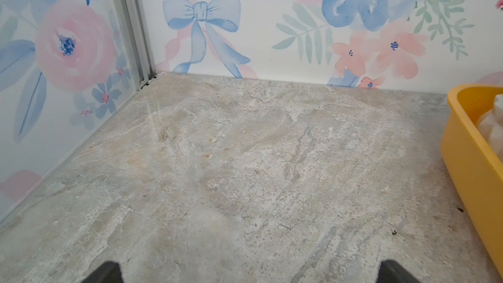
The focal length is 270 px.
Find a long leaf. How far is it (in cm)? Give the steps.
Position in the image: (35, 88)
Edges: (17, 141), (41, 73)
Span in pixels = sqrt((41 - 17)^2 + (141 - 73)^2) = 72 px
Actual span: about 8.2 cm
Distance = focal length * actual span / span in pixels = 270 * 8.2 / 72 = 30.8 cm
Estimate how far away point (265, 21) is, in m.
0.453
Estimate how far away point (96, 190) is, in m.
0.271
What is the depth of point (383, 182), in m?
0.274
